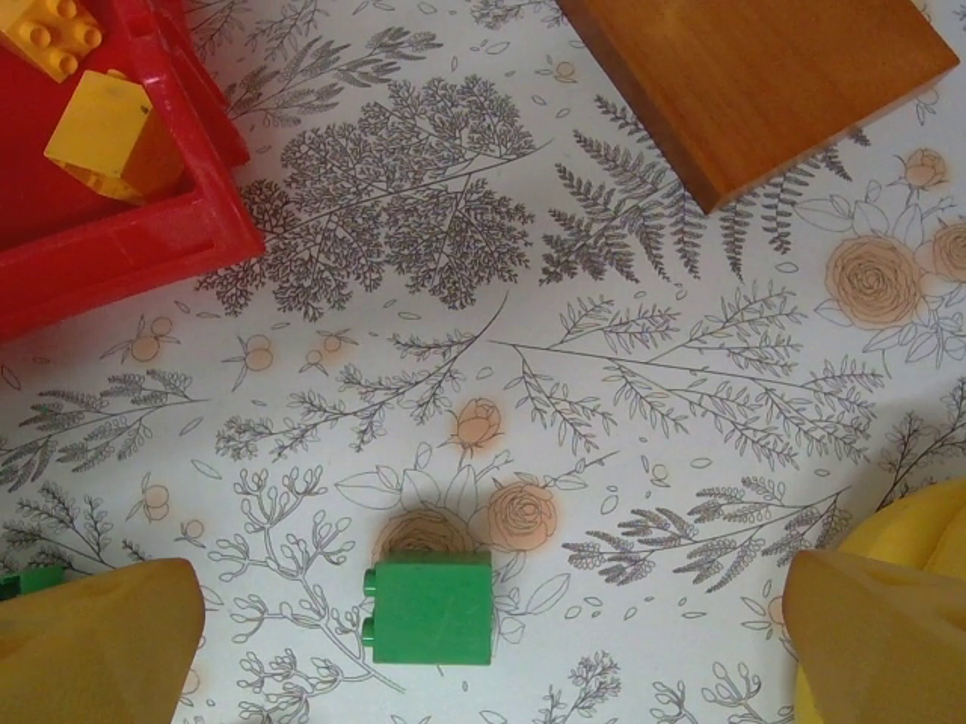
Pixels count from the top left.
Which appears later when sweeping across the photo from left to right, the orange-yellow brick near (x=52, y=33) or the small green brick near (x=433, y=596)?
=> the small green brick
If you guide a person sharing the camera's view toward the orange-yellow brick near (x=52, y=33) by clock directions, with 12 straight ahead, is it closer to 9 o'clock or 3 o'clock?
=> 9 o'clock
